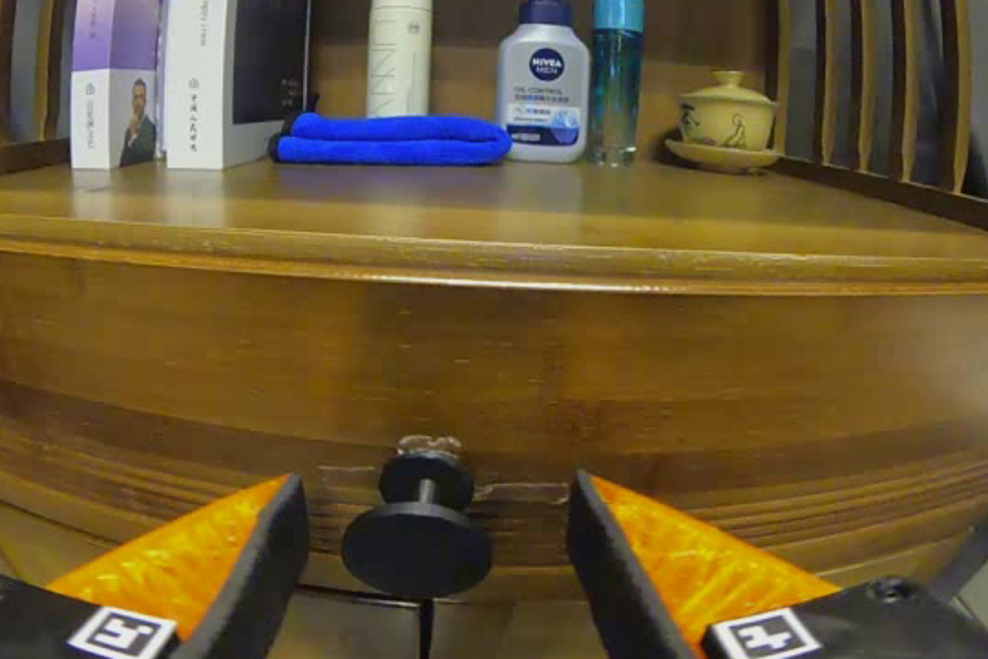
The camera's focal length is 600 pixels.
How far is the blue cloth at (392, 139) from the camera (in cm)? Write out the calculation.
Physical size ≈ 13.5 cm
Edge pixels: (280, 137), (510, 142)
Apparent size = √((510 − 280)² + (142 − 137)²) = 230 px
Depth = focal length × physical size / apparent size = 600 × 13.5 / 230 = 35.2 cm
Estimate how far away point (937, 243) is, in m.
0.18
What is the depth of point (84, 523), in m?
0.18
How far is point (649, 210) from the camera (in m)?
0.22
